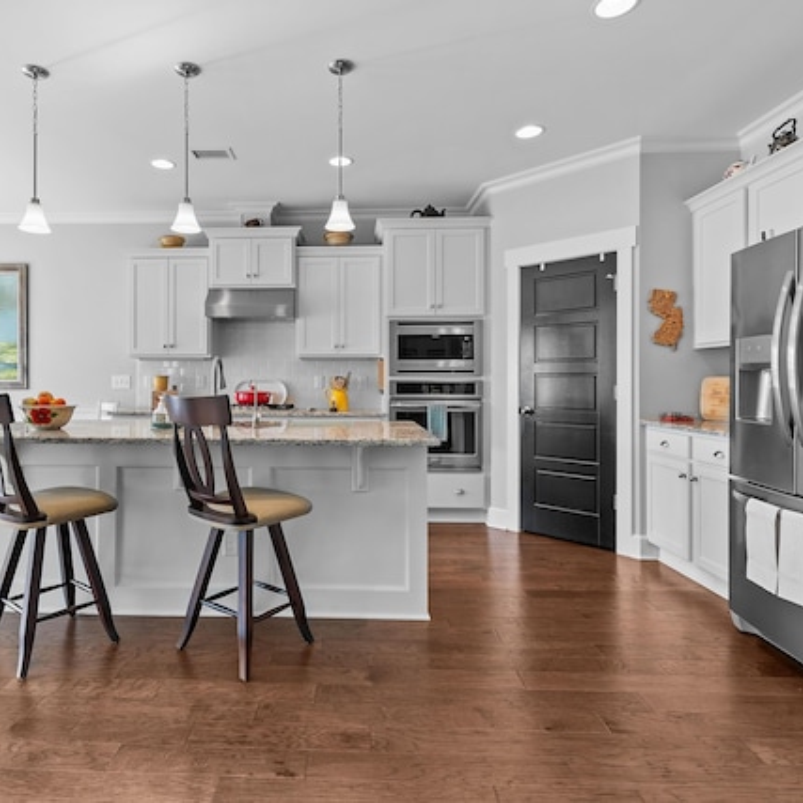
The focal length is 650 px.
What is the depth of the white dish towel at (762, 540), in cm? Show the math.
Edges: (762, 501), (759, 587)
True size ~ 33.5 cm
Size in the image = sqrt((762 - 759)**2 + (587 - 501)**2) = 86 px
Distance from the camera = focal length * true size / size in the image = 650 * 33.5 / 86 = 253.2 cm
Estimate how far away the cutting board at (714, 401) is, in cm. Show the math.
Edges: (715, 376), (713, 422)
True size ~ 28.0 cm
Size in the image = sqrt((715 - 713)**2 + (422 - 376)**2) = 46 px
Distance from the camera = focal length * true size / size in the image = 650 * 28.0 / 46 = 395.7 cm
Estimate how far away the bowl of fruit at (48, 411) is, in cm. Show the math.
Edges: (22, 409), (74, 409)
True size ~ 24.8 cm
Size in the image = 74 - 22 = 52 px
Distance from the camera = focal length * true size / size in the image = 650 * 24.8 / 52 = 310.0 cm
